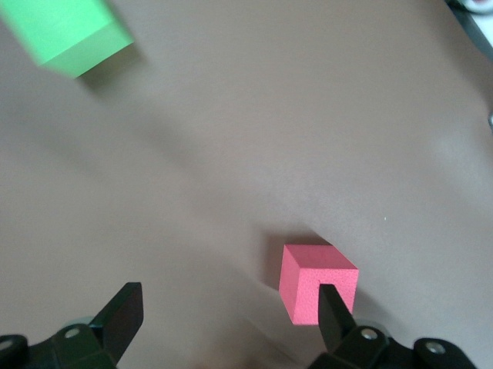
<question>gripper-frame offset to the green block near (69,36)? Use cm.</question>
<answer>left 12.2, up 16.8, forward 6.8</answer>
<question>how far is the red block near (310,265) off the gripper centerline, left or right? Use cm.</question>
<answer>right 7.0</answer>
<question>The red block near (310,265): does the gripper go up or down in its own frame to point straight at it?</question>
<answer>down</answer>
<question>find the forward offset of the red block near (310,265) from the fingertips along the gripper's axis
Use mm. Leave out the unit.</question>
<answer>121</answer>
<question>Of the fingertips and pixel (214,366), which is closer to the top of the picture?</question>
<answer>the fingertips</answer>
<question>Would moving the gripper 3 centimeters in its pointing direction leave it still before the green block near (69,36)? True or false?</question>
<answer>true</answer>
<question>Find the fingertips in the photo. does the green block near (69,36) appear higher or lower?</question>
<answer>higher</answer>
